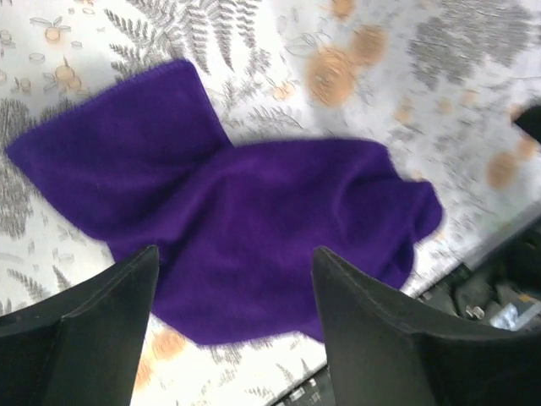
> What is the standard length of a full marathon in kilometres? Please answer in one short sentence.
A full marathon is 42.195 kilometres long.
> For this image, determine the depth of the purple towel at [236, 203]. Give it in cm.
25.8
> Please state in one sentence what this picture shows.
The picture shows a crumpled purple cloth lying on a light surface printed with plants, with dark gripper fingers at the lower edge.
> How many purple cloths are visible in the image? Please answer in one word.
One
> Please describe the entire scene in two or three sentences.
A purple cloth lies partly crumpled on a pale surface decorated with grey plant motifs and orange accents. Two dark gripper fingers extend into view from the bottom of the image. Some dark, blurry items are visible beyond the surface at the lower right.
